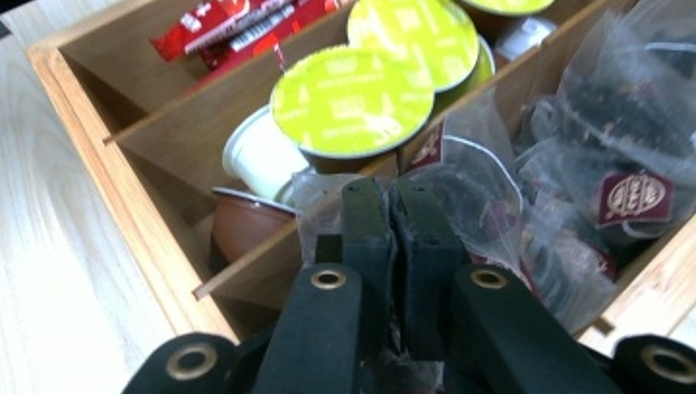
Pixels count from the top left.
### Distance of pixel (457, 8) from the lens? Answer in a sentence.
Pixel (457, 8) sits about 17.2 centimetres away.

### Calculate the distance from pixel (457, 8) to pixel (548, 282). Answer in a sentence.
I'd say 11.7 centimetres.

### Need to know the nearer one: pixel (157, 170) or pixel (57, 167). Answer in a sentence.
The nearer one is pixel (157, 170).

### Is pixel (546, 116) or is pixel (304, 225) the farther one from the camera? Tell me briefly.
Pixel (546, 116), I'd say.

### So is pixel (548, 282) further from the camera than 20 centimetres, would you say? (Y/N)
N.

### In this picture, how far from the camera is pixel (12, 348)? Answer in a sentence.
Pixel (12, 348) sits about 18.6 centimetres away.

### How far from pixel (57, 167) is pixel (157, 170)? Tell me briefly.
Roughly 12.2 centimetres in a straight line.

